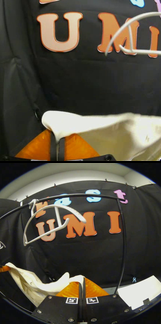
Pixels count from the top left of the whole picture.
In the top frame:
how far away is the surface at (4,62) from the camera in this shot
Roughly is fine. Reply in plain English.

It's 73 cm away.

What's the distance from my viewpoint to the surface at (111,108)? Roughly is fine. Reply in plain English.

Estimated at 98 cm.

Is the gap between the camera and the surface at (134,62) smaller than 60 cm? Answer yes or no.

No.

From the surface at (134,62), how far is the surface at (21,120)? Roughly is fine. Reply in plain English.

107 cm or so.

From the camera, how far is the surface at (21,120)? Roughly is fine. Reply in plain English.

That's 91 cm.

Which is at less depth: the surface at (67,49) or the surface at (64,89)? Reply in plain English.

Going with the surface at (67,49).

What's the depth of the surface at (22,101) in this frame? Roughly is fine. Reply in plain English.

Looks like 91 cm.

